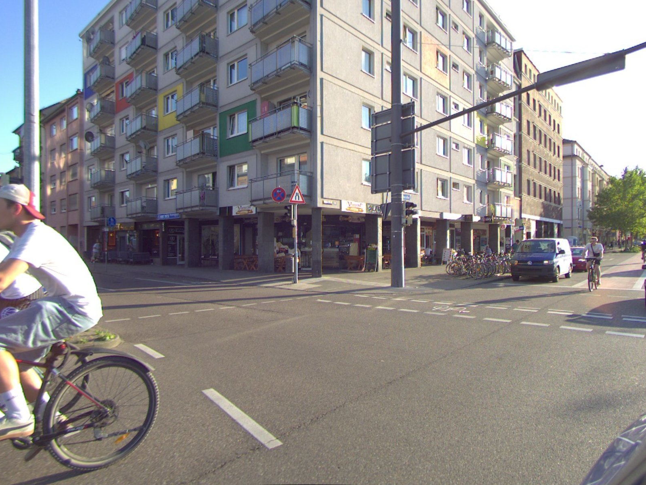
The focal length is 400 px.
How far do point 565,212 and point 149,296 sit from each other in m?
72.1

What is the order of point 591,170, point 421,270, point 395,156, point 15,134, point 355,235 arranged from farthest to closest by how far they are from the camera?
point 591,170 → point 15,134 → point 355,235 → point 421,270 → point 395,156

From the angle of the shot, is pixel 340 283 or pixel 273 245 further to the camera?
pixel 273 245

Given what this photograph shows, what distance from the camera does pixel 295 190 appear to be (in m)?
16.3

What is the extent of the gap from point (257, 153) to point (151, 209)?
440 inches

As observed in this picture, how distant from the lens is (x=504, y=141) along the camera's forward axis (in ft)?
113

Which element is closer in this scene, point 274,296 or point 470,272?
point 274,296

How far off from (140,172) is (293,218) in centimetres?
1200

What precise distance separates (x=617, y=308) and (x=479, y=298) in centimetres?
324

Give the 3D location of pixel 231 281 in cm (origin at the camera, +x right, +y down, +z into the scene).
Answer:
(-410, 168, 1777)

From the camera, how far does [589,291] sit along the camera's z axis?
13.4 metres

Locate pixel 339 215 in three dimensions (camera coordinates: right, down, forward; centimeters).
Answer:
(93, -148, 2308)

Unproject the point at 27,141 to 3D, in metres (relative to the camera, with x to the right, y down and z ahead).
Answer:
(-39.40, -12.93, 51.81)

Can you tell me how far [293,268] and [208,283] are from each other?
6.25m

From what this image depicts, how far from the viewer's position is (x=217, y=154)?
22852 millimetres

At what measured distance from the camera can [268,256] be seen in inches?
817

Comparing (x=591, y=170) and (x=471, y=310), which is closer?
(x=471, y=310)

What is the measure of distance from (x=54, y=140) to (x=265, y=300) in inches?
1765

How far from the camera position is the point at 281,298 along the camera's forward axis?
12.0 m

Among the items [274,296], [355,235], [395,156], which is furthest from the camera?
[355,235]

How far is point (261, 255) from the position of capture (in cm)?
2064

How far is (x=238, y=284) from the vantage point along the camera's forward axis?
1658 centimetres

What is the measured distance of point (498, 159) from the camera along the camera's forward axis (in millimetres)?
36626
